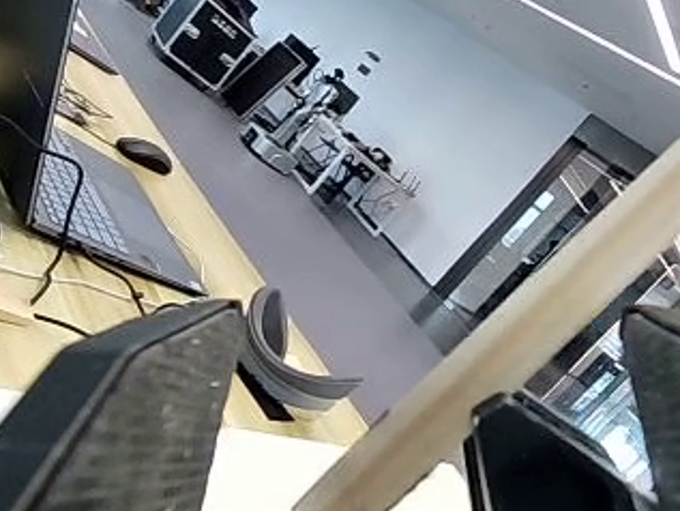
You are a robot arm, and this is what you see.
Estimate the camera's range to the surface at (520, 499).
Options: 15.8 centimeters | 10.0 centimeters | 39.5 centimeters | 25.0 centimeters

10.0 centimeters

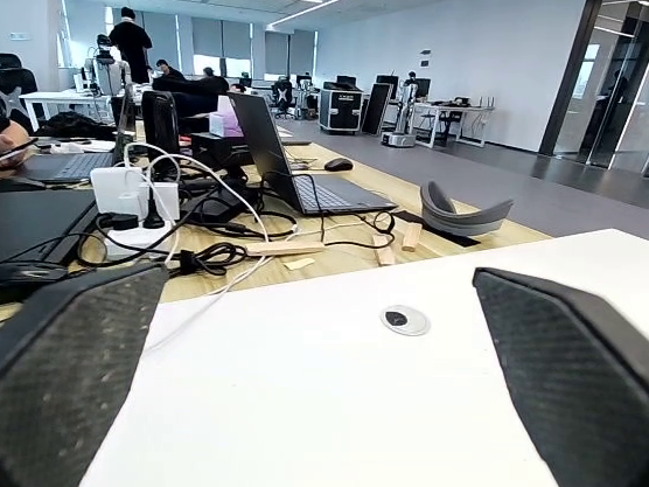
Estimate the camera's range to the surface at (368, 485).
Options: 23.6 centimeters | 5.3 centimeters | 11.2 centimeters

23.6 centimeters

